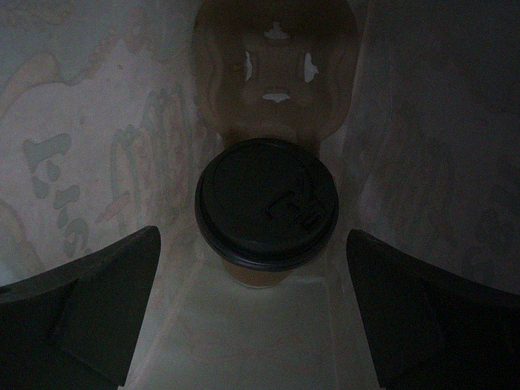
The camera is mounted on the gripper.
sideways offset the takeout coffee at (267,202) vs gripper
0.8 cm right.
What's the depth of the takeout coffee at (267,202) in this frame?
17.8 cm.
